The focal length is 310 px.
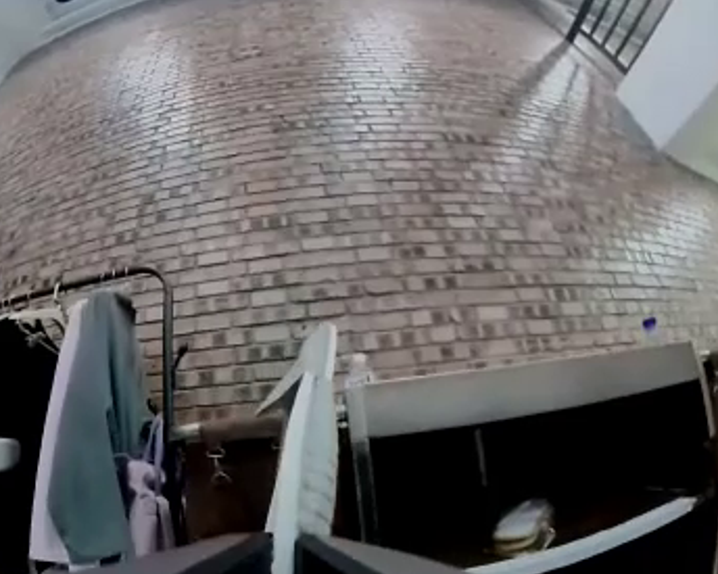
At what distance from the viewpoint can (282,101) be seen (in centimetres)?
149.7

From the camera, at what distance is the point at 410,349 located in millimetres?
963

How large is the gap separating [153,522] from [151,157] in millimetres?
1473

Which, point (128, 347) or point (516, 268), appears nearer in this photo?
point (128, 347)

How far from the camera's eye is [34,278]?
917 mm

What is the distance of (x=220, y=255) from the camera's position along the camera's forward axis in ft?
3.41

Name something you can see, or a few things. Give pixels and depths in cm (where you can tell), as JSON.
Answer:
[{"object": "slipper", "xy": [301, 449]}, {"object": "cart", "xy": [537, 399], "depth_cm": 43.6}]

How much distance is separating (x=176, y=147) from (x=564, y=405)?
163.5 centimetres

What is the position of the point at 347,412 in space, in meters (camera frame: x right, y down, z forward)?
(-0.012, 0.170, 0.412)

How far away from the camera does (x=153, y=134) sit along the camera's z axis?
133.8 cm

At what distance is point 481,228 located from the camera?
4.063ft

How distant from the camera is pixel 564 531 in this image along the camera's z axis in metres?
0.46

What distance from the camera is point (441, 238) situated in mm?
1182

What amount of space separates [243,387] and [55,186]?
57.35 inches

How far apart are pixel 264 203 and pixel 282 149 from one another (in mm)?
313

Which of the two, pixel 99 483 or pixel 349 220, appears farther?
pixel 349 220

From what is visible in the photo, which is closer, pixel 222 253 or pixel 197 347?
pixel 197 347

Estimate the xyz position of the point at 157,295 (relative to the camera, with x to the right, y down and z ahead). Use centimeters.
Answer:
(-67.5, -0.1, 94.5)
